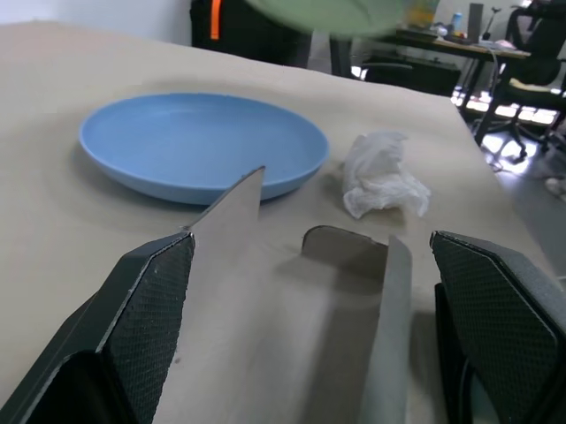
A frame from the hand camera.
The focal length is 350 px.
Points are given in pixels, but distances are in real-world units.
### distance from the point at column 462, row 194 to the point at column 228, row 326?
approximately 24.4 cm

### For this image, determine the depth of the point at column 462, row 194.
approximately 30.5 cm

### Compute the depth of the point at column 350, row 159 in camera coordinates.
approximately 26.4 cm

### Which lies at a shorter distance from the camera: the point at column 300, row 352 or the point at column 439, row 213?
the point at column 300, row 352

